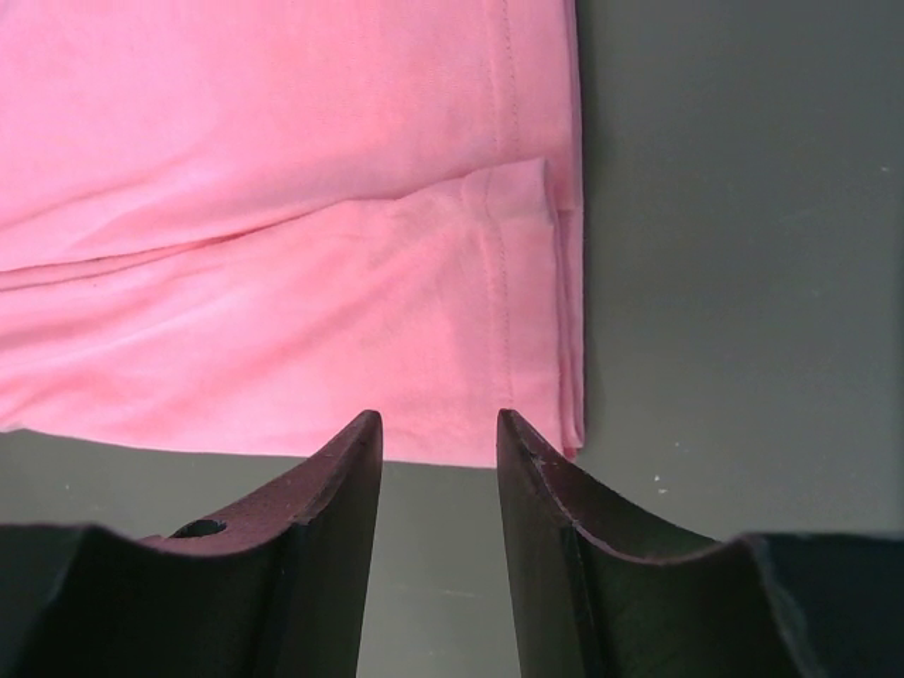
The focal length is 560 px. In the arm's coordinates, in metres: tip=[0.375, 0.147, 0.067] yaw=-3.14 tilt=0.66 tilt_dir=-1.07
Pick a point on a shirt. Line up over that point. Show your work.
Shirt: pixel (283, 254)
Spot straight below the gripper: (486, 365)
Error right in the picture ≈ -0.078 m
Error up in the picture ≈ 0.033 m
Picture right, in the arm's axes = (cos(yaw), sin(yaw)) = (cos(-3.14), sin(-3.14)) = (-1.000, -0.002)
Picture up, in the arm's axes = (-sin(yaw), cos(yaw)) = (0.002, -1.000)
Move = error right × picture right + error up × picture up = -0.078 × (-1.000, -0.002) + 0.033 × (0.002, -1.000) = (0.078, -0.033) m
Target = tip + move = (0.375, 0.147) + (0.078, -0.033) = (0.453, 0.114) m
Length of the move = √(0.078² + (-0.033)²) = 0.085 m
Lined up to begin with (within 0.02 m)? 0.085 ≥ 0.02, so no
